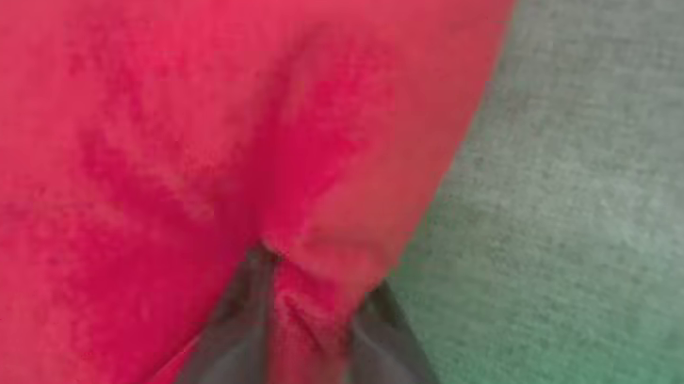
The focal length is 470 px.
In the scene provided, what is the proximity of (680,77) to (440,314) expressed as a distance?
0.06 metres

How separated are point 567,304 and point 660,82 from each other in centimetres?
4.2

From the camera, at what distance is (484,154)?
0.09m

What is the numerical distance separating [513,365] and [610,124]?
1.81 inches

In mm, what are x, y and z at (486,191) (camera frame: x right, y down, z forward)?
(27, 0, 90)

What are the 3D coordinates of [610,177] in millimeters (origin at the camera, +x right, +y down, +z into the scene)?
(46, -3, 84)

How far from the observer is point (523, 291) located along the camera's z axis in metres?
0.09

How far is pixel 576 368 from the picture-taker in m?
0.08

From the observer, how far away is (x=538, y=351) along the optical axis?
86mm

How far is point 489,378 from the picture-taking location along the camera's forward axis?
0.09 m

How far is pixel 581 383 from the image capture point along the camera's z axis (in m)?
0.08

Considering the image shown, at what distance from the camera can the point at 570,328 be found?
84 millimetres

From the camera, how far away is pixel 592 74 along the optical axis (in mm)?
86

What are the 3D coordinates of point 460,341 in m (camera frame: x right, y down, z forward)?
(0.021, 0.028, 0.089)

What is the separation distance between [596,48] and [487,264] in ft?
0.14

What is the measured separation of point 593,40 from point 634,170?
2.4cm

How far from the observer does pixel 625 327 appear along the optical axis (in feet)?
0.27

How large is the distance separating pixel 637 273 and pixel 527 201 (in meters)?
0.02
